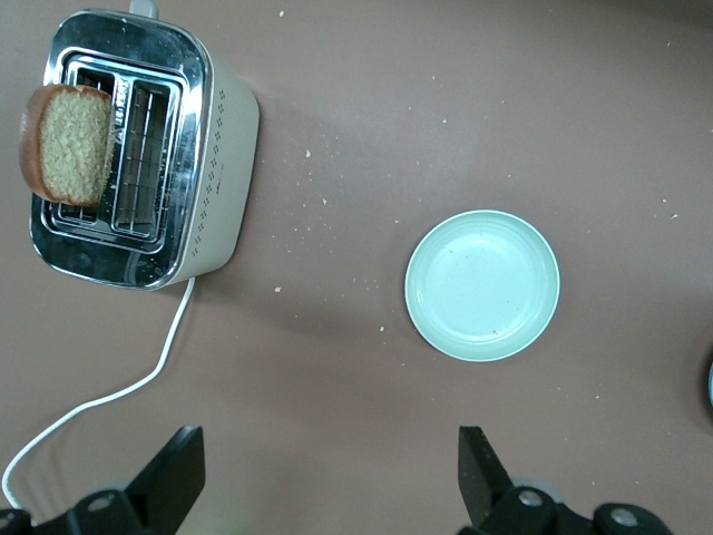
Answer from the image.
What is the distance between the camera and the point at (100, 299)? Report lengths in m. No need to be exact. about 0.60 metres
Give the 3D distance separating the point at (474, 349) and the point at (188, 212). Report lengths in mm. about 391 millimetres
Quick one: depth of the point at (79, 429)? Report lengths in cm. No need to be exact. about 63 centimetres
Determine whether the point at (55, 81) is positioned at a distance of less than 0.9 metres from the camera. yes
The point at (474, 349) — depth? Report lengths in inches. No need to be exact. about 23 inches
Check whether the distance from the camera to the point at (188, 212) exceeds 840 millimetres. no
